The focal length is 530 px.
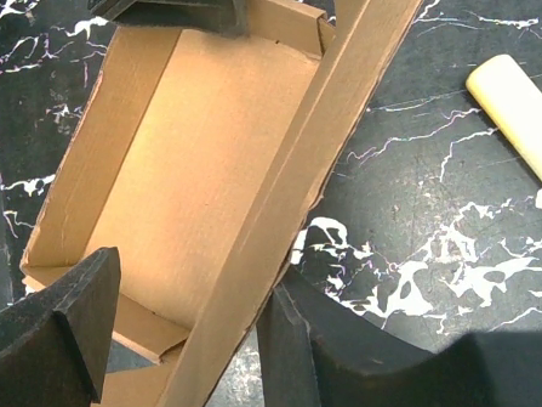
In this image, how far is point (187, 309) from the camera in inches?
11.85

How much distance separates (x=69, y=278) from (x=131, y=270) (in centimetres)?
20.2

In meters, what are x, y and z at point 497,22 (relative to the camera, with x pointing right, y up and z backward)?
(0.115, 0.093, -0.283)

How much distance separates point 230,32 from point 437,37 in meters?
0.11

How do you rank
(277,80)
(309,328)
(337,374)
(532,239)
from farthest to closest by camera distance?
(277,80) → (532,239) → (309,328) → (337,374)

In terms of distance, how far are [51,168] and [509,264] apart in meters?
0.27

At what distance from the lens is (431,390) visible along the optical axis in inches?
1.68

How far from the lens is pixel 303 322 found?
8.9 cm

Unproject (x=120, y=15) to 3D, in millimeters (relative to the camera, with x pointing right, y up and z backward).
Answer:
(-68, 85, -230)

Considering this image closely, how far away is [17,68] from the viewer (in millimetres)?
335

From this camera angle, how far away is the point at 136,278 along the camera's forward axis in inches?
12.13

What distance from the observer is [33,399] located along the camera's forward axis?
0.07 metres

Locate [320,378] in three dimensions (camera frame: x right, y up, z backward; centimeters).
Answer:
(0.6, -2.1, -6.5)

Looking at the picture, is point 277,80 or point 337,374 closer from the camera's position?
point 337,374

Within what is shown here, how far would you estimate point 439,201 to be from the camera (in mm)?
282

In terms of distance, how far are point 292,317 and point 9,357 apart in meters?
0.05

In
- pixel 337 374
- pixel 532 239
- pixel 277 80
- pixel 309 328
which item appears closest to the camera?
pixel 337 374

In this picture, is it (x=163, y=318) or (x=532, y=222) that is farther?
(x=163, y=318)

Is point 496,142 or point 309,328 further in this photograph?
point 496,142

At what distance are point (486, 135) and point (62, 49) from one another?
10.19 inches

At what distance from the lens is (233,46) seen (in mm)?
305

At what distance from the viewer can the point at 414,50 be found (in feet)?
0.95

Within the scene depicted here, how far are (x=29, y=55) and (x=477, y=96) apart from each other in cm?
27.3
